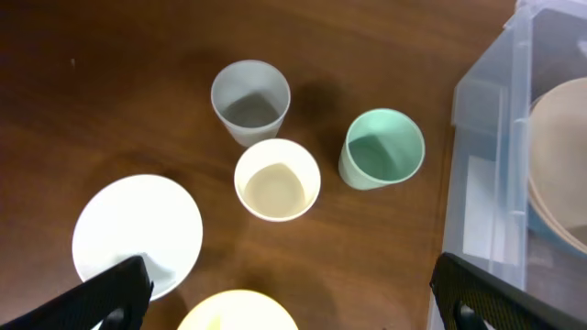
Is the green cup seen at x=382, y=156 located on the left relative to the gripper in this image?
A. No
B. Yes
A
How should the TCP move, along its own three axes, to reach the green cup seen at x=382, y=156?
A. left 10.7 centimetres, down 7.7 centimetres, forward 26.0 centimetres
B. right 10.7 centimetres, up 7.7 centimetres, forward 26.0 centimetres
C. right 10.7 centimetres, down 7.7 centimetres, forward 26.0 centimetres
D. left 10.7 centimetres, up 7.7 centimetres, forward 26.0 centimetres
C
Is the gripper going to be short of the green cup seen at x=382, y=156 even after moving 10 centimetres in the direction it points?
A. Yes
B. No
A
